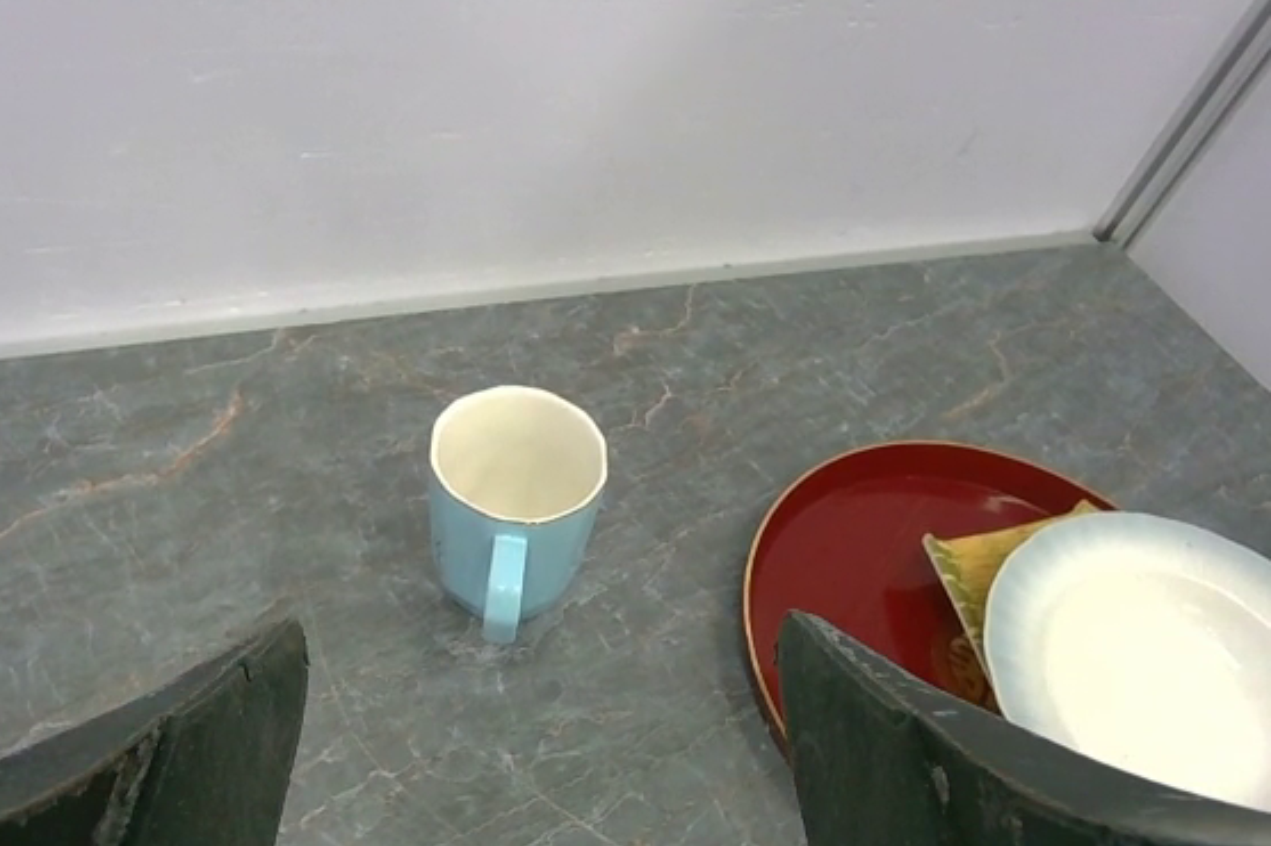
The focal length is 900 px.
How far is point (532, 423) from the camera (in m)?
0.44
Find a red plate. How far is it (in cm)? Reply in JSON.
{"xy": [838, 555], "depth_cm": 53.7}
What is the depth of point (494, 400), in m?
0.43
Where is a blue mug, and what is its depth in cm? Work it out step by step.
Location: (519, 457)
Edges: (432, 514), (594, 514)
Size in the image = 594 − 432 = 162 px
Real size ≈ 7.5 cm
Distance = focal length × real size ÷ size in the image = 900 × 7.5 ÷ 162 = 41.7 cm
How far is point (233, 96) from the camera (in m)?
0.51
